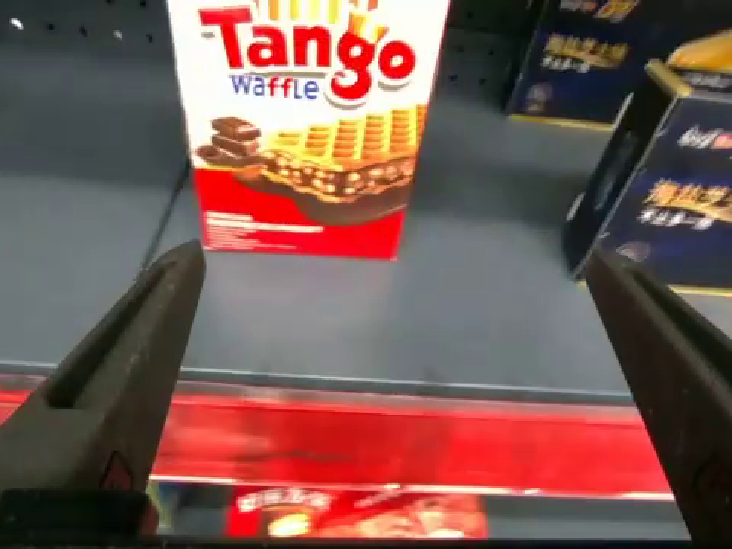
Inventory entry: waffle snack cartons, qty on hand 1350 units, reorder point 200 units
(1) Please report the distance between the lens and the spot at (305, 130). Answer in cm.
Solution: The scene depth at the spot at (305, 130) is 21.0 centimeters.
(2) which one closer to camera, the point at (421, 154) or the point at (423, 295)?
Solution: Between the point at (421, 154) and the point at (423, 295), the one that comes first in depth is the point at (423, 295).
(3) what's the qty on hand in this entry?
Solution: The quantity on hand is 1350 units.
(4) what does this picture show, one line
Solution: A wrist or gripper camera view of packaged snacks on a grey shelf, with two dark gripper fingers in the foreground.
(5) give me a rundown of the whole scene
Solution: A pair of dark gripper fingers is open in front of a grey store shelf with a red strip along its front edge. A red and white Tango Waffle box stands on the shelf toward the left, and dark blue boxes with Chinese lettering are on the right. Part of a red package shows on the level below.
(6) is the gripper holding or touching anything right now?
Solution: No, the jaws are open and nothing is between them in contact.
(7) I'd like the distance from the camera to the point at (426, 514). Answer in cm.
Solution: The estimated depth of the point at (426, 514) from the camera is 47.0 centimeters.
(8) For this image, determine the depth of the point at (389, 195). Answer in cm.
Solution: The camera sees the point at (389, 195) at a depth of 23.8 centimeters.
